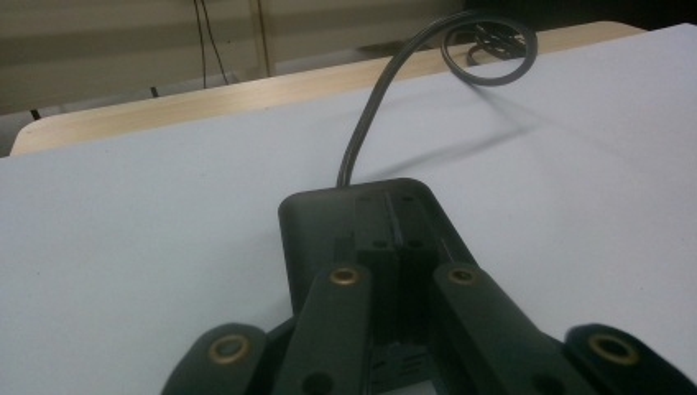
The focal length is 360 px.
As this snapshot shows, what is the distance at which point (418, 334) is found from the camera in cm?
8.3

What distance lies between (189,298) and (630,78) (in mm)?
445

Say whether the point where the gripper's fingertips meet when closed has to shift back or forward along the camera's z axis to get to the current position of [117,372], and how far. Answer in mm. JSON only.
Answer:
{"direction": "forward", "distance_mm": 32}

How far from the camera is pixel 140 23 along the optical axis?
1090 mm

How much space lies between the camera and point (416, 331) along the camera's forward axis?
8.3cm

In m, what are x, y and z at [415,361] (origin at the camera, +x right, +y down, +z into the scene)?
(0.019, 0.047, 0.102)

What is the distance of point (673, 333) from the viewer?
160 mm

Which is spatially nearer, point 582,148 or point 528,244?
point 528,244

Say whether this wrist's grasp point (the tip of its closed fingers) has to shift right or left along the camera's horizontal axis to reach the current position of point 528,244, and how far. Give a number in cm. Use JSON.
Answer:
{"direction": "right", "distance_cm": 9.0}

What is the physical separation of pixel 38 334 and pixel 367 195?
0.161 metres

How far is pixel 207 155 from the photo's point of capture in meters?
0.250

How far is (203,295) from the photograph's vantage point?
0.171 meters

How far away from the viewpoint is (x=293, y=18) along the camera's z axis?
1.319 meters

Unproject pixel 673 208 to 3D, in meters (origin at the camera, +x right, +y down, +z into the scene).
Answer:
(0.202, 0.006, 0.221)

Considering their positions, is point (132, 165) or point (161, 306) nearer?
point (161, 306)

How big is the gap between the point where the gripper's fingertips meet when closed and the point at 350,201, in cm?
1.2

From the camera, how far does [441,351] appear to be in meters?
0.072

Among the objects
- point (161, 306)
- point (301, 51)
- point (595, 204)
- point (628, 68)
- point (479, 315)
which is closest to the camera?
point (479, 315)

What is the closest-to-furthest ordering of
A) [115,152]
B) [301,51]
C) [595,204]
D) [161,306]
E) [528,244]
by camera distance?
[161,306] → [528,244] → [595,204] → [115,152] → [301,51]

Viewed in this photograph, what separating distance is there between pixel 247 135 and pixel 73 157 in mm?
119

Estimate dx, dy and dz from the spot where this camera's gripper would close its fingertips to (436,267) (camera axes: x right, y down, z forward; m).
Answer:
(0.010, 0.008, -0.033)

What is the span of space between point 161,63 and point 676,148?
132.7 centimetres

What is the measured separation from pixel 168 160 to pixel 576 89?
1.192 ft

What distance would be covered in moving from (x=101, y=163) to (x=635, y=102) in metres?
0.442

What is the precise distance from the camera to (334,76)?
0.385m

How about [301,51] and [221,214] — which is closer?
[221,214]

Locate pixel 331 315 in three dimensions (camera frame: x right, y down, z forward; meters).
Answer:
(-0.003, 0.021, 0.063)
